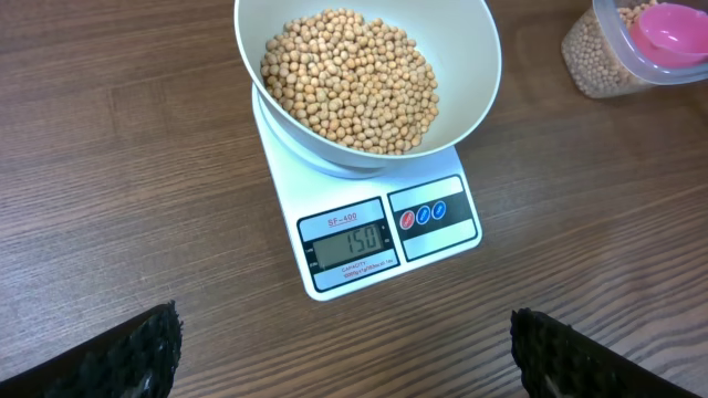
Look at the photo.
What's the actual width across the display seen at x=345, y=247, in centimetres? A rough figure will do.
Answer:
approx. 2 centimetres
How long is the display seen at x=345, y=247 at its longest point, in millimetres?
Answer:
approx. 50 millimetres
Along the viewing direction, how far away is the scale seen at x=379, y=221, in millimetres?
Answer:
approx. 275 millimetres
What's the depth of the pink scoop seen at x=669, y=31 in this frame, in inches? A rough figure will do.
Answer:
approx. 14 inches
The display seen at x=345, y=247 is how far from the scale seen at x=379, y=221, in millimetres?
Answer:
approx. 33 millimetres
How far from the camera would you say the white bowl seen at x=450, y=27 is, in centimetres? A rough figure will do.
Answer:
approx. 26 centimetres
